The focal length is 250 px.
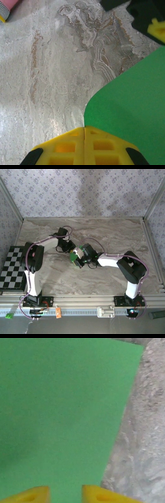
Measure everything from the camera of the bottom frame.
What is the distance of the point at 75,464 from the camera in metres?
0.14

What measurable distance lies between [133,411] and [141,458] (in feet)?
0.17

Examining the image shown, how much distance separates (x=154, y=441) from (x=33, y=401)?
119 mm

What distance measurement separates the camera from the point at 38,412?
0.339ft

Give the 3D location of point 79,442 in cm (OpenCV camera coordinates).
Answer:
(-0.2, 1.1, 13.0)

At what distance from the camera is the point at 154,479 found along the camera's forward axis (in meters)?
0.22

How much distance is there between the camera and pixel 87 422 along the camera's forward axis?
12.7 centimetres

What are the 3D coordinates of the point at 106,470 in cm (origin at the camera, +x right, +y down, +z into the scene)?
(1.5, 3.2, 16.4)

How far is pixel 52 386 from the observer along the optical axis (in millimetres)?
102

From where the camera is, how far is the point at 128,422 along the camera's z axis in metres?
0.16

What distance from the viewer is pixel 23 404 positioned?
0.10 m

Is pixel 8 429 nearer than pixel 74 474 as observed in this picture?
Yes

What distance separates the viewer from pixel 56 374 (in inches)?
3.98

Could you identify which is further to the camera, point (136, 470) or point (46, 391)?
point (136, 470)

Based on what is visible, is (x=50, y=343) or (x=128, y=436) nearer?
(x=50, y=343)

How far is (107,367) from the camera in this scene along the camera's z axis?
0.391 feet

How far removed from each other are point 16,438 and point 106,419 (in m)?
0.05

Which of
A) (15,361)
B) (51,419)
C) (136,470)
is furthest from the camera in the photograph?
(136,470)

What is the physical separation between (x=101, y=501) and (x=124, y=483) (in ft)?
0.38

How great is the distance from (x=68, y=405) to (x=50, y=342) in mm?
31

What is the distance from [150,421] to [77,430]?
6.9 centimetres

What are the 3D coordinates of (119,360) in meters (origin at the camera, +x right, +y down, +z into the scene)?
(0.018, -0.030, 0.123)

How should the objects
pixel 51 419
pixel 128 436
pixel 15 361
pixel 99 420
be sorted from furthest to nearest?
pixel 128 436 → pixel 99 420 → pixel 51 419 → pixel 15 361
